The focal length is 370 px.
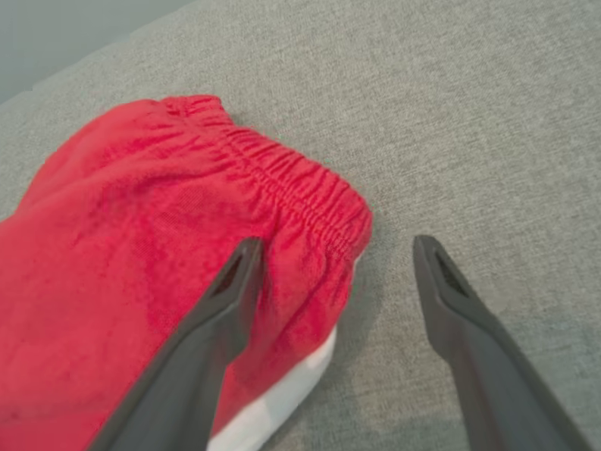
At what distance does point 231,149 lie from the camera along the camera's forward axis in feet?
0.438

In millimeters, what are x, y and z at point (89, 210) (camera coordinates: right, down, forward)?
(-70, -5, 128)

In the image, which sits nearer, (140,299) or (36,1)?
(140,299)

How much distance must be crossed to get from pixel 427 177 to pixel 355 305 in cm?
5.5

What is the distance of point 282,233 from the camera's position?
0.123 metres

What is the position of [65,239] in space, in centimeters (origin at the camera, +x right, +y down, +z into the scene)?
(-7.8, 0.4, 12.9)

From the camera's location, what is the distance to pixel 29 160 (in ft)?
0.770

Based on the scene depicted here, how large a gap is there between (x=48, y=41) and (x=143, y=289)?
57.9 cm

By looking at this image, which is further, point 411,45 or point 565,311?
point 411,45

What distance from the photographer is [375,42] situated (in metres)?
0.168

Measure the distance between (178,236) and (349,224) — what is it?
5.7 centimetres

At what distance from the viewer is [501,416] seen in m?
0.060

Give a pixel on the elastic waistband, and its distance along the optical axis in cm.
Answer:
[300,189], 12.6 cm

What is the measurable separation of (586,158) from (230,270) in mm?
123

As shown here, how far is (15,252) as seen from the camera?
5.14 inches

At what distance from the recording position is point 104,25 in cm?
52.1

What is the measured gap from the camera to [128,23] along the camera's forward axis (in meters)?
0.525

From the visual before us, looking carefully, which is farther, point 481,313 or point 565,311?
point 565,311
